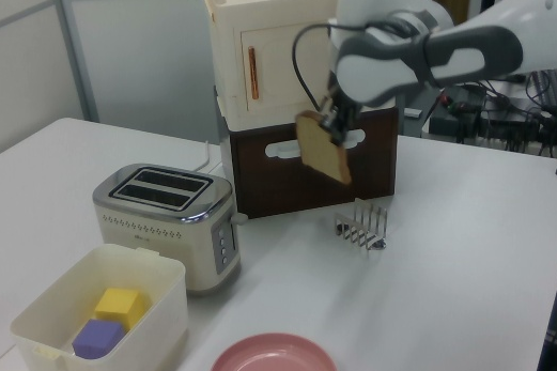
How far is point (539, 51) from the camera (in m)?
0.696
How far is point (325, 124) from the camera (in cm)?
106.8
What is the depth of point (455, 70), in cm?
74.9
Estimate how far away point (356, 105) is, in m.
1.094
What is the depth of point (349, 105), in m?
1.072
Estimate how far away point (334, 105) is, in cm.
106.3
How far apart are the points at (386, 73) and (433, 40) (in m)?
0.077
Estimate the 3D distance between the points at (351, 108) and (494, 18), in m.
0.380
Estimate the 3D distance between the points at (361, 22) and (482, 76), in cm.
23.1
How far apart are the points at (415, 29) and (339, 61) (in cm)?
10.5
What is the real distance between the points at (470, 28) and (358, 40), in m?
0.153
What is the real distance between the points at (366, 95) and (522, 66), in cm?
20.0
